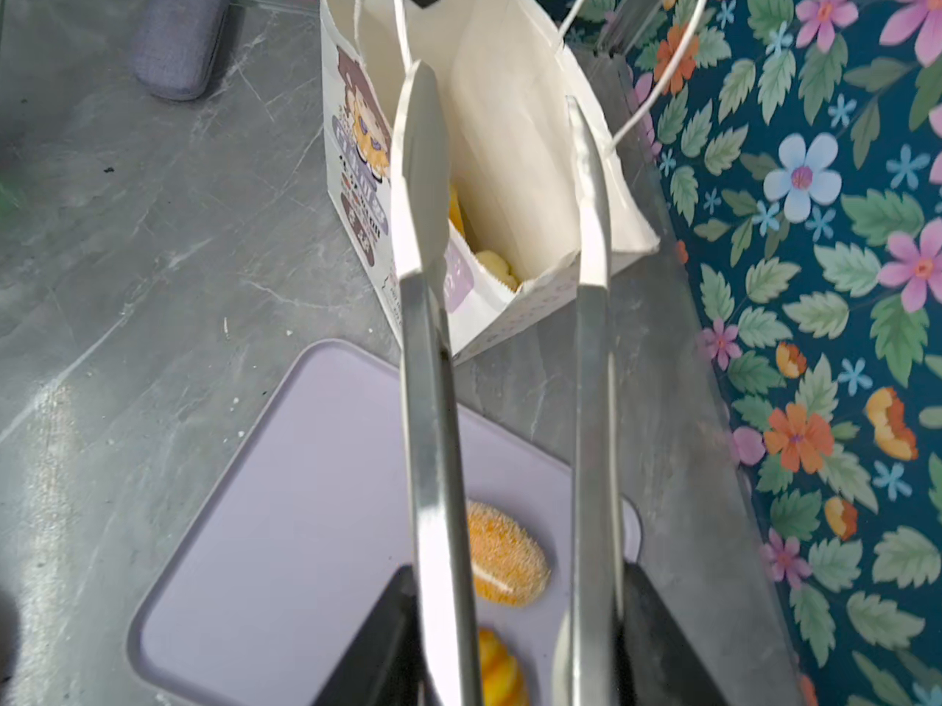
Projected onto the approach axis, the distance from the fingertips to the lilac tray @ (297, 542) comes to 22.3 cm.
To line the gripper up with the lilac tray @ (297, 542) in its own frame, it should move 17.7 cm to the left and 26.2 cm down.
